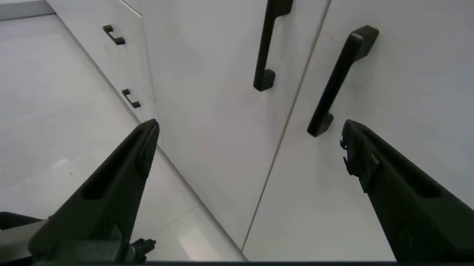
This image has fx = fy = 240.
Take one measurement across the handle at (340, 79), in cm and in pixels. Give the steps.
Real span ≈ 9.6 cm
Endpoints: (311, 135), (368, 26)
Apparent span = sqrt((368 - 311)^2 + (135 - 26)^2) = 123 px
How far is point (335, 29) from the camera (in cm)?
18.2
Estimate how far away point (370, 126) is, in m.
0.190
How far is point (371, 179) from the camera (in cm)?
9.4
